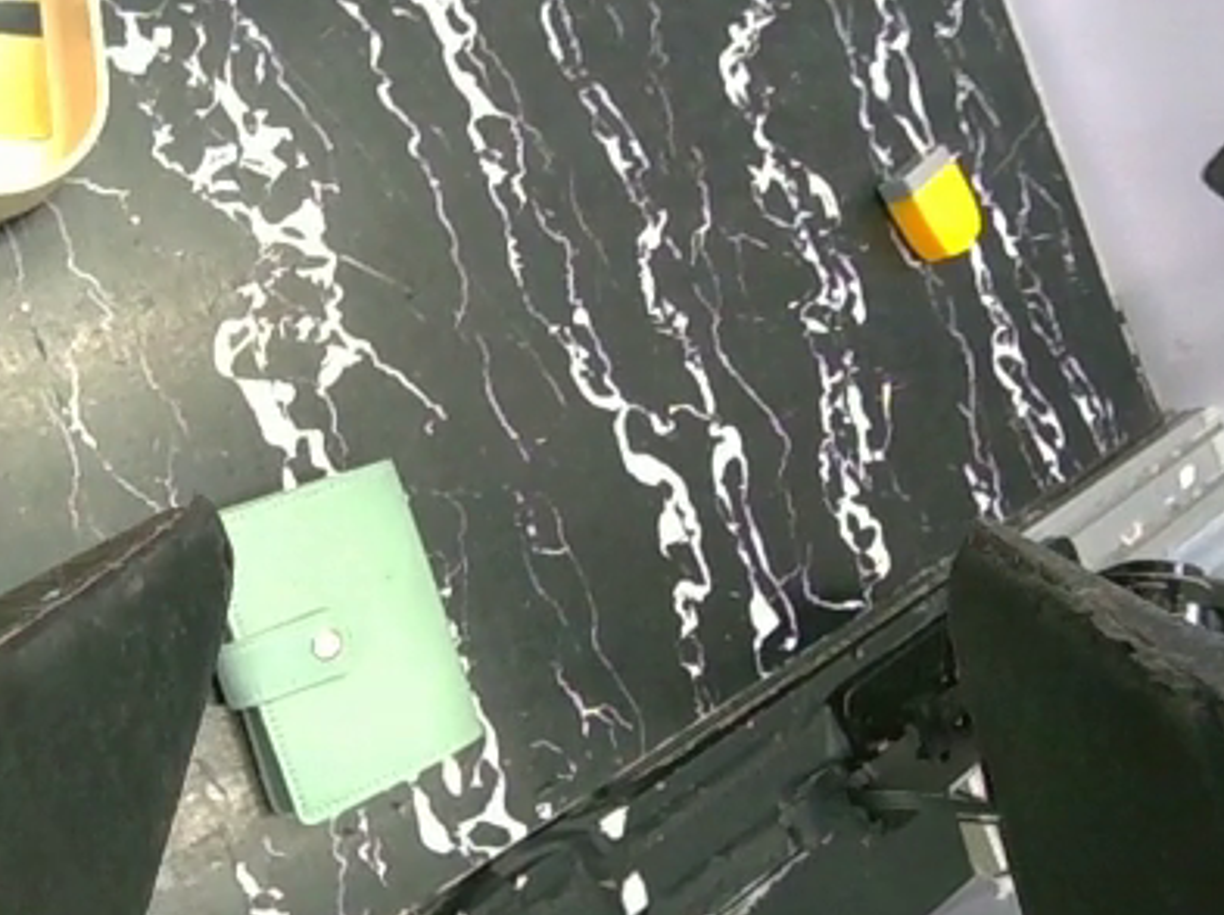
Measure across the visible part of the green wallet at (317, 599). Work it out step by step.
Real span ≈ 10.4 cm
Edge pixels: (284, 493), (379, 793)
Span in pixels = √((379 - 284)² + (793 - 493)²) = 315 px
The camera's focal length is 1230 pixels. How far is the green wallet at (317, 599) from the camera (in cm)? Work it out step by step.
Depth = focal length × real span / span in pixels = 1230 × 10.4 / 315 = 40.6 cm
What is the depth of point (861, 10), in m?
0.656
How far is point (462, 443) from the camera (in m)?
0.470
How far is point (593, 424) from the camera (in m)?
0.506
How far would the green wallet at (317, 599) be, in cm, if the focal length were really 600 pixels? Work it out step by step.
Depth = focal length × real span / span in pixels = 600 × 10.4 / 315 = 19.8 cm
